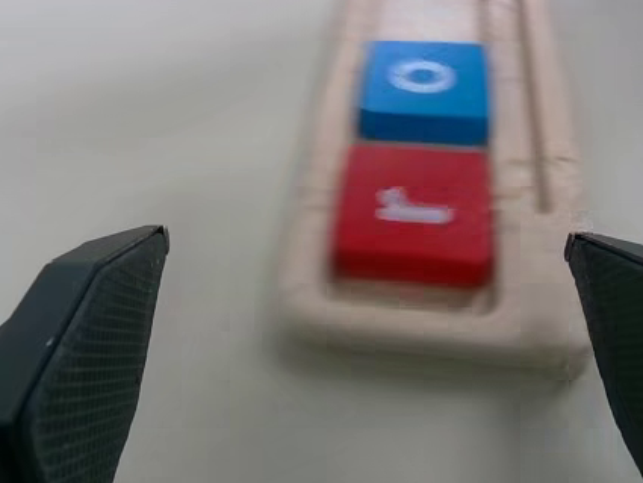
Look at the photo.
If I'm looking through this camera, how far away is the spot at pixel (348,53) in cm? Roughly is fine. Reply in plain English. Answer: 17 cm.
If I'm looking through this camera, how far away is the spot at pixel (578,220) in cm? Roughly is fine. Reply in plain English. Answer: 13 cm.
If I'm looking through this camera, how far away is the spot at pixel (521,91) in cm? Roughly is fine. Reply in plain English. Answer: 16 cm.
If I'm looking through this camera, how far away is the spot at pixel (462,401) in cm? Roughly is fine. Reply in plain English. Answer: 11 cm.
